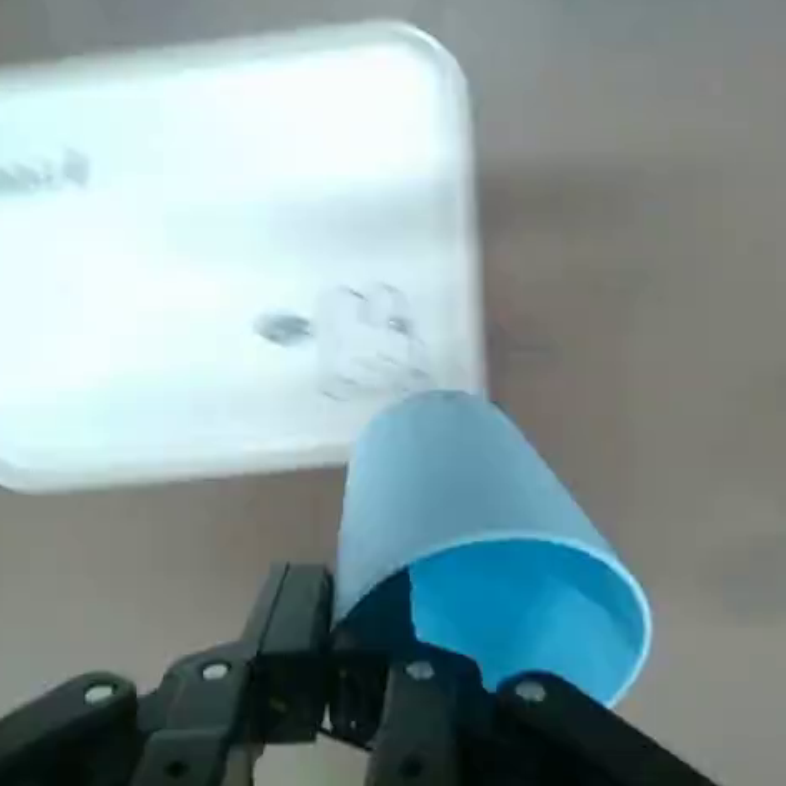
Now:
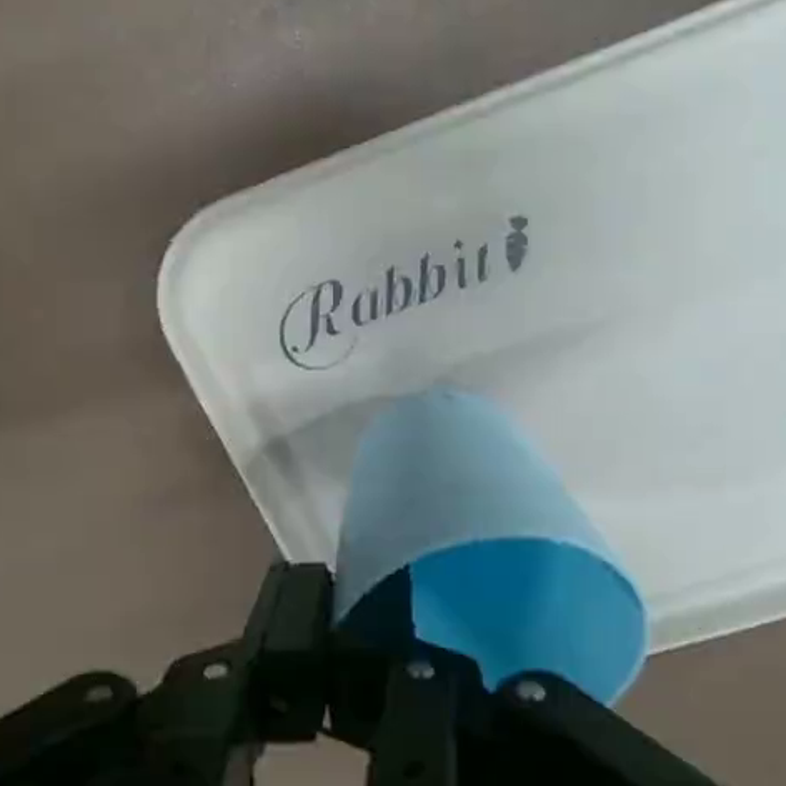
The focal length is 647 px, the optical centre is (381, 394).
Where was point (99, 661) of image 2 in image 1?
out of view
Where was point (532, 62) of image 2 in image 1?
[79, 54]
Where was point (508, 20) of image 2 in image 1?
[64, 26]
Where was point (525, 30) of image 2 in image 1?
[74, 34]
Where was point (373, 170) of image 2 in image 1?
out of view
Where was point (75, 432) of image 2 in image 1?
out of view
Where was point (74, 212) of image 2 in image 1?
out of view
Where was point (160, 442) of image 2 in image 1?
out of view
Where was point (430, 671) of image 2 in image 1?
on the gripper
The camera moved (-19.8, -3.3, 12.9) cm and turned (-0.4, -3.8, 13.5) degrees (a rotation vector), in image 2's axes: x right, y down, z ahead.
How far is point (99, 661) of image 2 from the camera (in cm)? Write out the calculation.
Match in image 1: out of view, so can't triangulate
Depth ≈ 27.0 cm
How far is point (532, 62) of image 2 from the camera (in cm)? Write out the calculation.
Match in image 1: (79, 54)
Lens distortion: small
Without the rotation = (79, 54) rotated by (0.4, 3.8, -13.5) degrees = (60, 132)
Shift in x = 60 − 532 = -472 px
Pixels from centre = 60 − 381 = -321 px
Depth = (focal length × move right − pixels from centre × move ahead) / shift = (647 × (-19.8) − (-321) × 12.9) / (-472) = (-12810.6 − (-4140.9)) / (-472) = -8669.7 / (-472) = 18.4 cm
